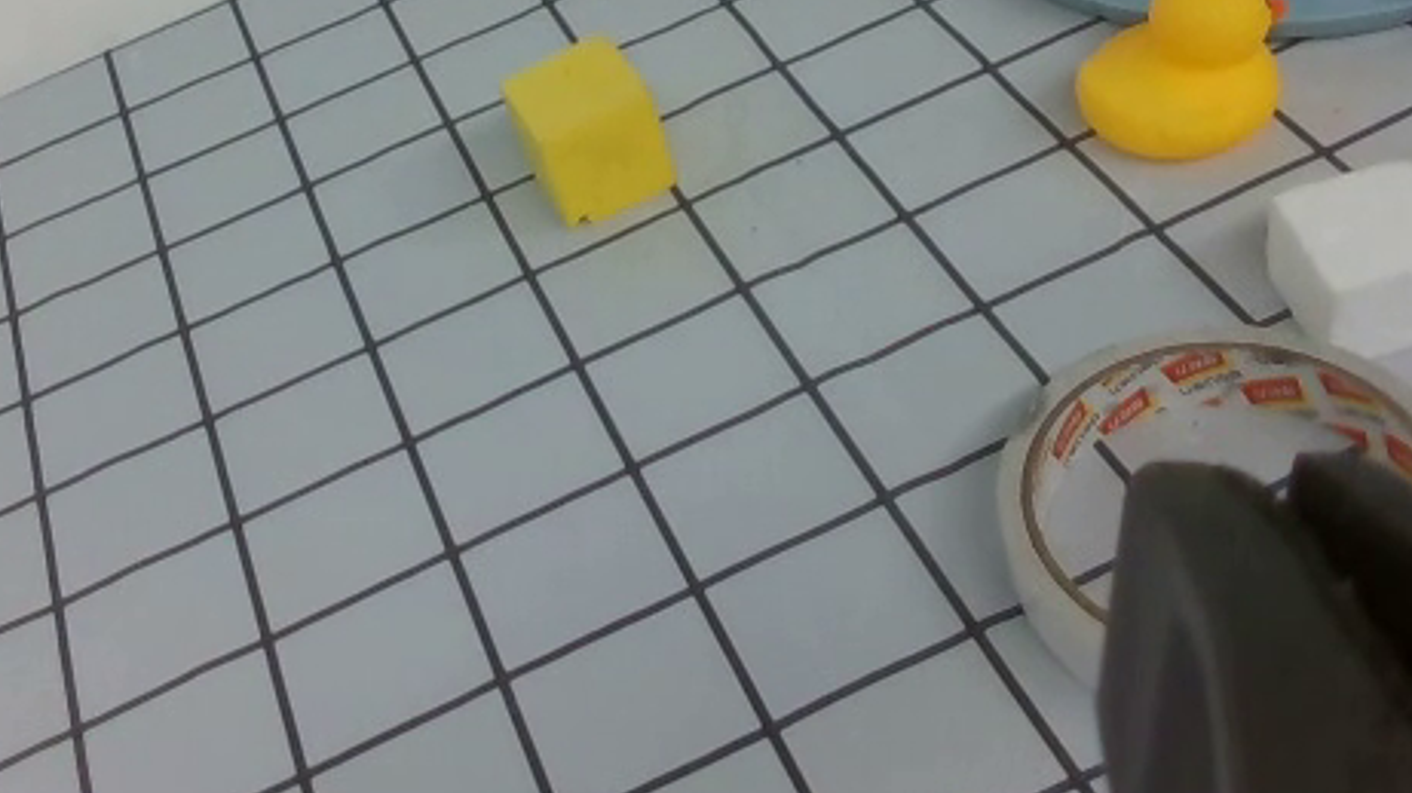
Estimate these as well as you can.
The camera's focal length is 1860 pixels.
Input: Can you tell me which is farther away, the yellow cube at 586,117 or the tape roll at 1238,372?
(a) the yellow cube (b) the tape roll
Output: (a)
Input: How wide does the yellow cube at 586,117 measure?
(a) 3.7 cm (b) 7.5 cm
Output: (a)
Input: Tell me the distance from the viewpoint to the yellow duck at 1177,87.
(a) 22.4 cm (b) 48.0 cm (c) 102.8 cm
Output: (b)
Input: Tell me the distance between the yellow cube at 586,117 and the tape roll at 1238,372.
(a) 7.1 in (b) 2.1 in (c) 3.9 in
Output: (a)
